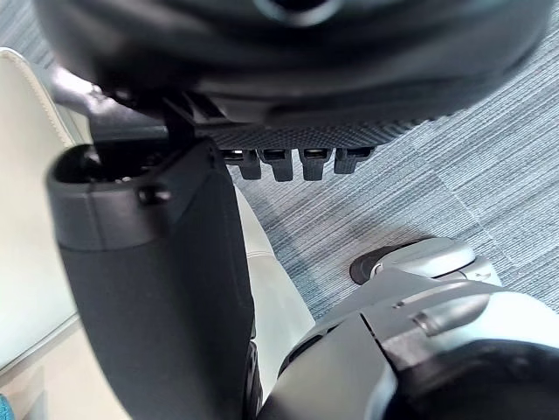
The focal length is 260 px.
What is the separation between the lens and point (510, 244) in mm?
490

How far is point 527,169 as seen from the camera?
1.630 ft

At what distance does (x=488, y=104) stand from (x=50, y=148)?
28.67 inches

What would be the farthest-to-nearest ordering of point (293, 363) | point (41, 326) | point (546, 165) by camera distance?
1. point (546, 165)
2. point (41, 326)
3. point (293, 363)

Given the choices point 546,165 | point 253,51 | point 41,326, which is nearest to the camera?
point 253,51

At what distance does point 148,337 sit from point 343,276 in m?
0.57

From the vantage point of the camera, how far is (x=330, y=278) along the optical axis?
600 millimetres

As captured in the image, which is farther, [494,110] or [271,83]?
[494,110]

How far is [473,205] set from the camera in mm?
521

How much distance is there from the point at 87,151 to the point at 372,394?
0.252ft

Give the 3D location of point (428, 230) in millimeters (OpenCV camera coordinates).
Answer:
(294, 36, 543)

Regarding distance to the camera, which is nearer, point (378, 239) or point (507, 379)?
point (507, 379)

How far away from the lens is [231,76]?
4.5 centimetres

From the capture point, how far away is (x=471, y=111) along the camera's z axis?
1.803ft

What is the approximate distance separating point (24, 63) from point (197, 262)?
0.41 meters

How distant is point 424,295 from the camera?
7.3 centimetres

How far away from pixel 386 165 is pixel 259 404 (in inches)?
23.22

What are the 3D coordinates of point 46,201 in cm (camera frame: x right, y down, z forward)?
(-22.2, -1.1, 24.0)

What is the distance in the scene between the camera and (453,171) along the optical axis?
54.3cm

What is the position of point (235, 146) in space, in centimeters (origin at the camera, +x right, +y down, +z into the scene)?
(-1.5, -2.0, 7.8)

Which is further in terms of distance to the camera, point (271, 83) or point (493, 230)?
point (493, 230)

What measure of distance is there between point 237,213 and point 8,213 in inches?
10.86

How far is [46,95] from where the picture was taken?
28.5 cm
